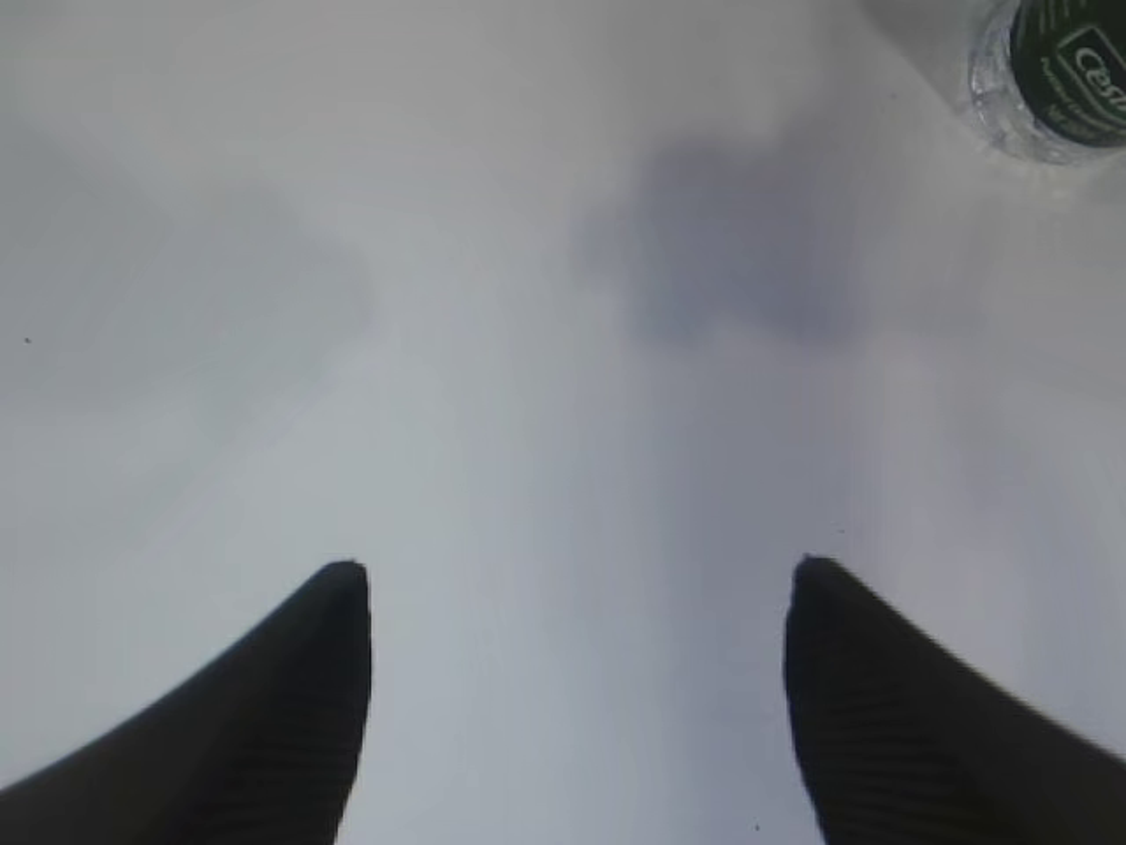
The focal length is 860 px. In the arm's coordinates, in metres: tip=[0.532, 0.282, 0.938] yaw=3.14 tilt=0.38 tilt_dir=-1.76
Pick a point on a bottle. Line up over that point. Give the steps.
Bottle: at (1049, 57)
Going straight down, the gripper lands at: (535, 493)
Offset right in the picture ≈ 0.144 m
Offset up in the picture ≈ 0.129 m
Picture right, in the arm's axes = (cos(yaw), sin(yaw)) = (cos(3.14), sin(3.14)) = (-1.000, 0.002)
Picture up, in the arm's axes = (-sin(yaw), cos(yaw)) = (-0.002, -1.000)
Move = offset right × picture right + offset up × picture up = 0.144 × (-1.000, 0.002) + 0.129 × (-0.002, -1.000) = (-0.144, -0.129) m
New position = tip + move = (0.532, 0.282) + (-0.144, -0.129) = (0.388, 0.153) m
Distance to move = √((-0.144)² + (-0.129)²) = 0.193 m
Lined up to begin with (within 0.02 m)? 0.193 ≥ 0.02, so no
